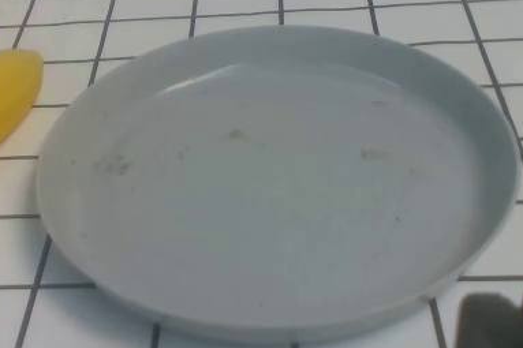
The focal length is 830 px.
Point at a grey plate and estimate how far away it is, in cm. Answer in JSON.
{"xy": [276, 175], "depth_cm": 35.4}
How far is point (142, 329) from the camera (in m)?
0.30
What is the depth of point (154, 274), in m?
0.32
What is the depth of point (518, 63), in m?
0.40
